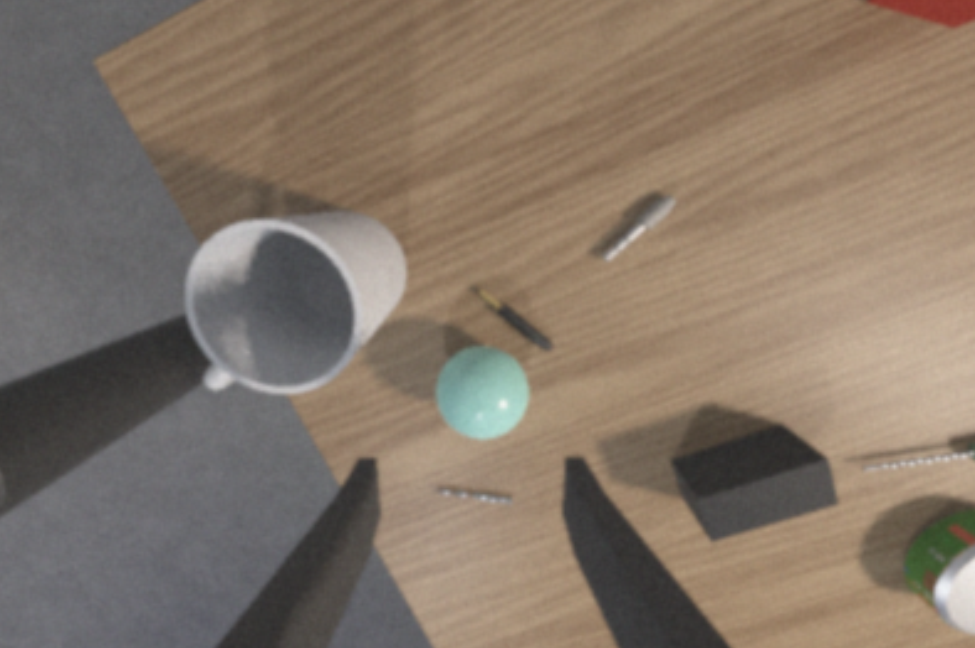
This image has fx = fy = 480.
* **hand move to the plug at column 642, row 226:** right by 10 centimeters, up by 8 centimeters, forward by 15 centimeters
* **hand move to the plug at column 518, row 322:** right by 3 centimeters, up by 2 centimeters, forward by 15 centimeters
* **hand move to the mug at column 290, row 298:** left by 11 centimeters, up by 4 centimeters, forward by 14 centimeters
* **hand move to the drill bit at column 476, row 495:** right by 0 centimeters, down by 11 centimeters, forward by 16 centimeters
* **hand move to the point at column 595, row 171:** right by 7 centimeters, up by 11 centimeters, forward by 16 centimeters
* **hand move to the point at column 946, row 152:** right by 27 centimeters, up by 12 centimeters, forward by 15 centimeters
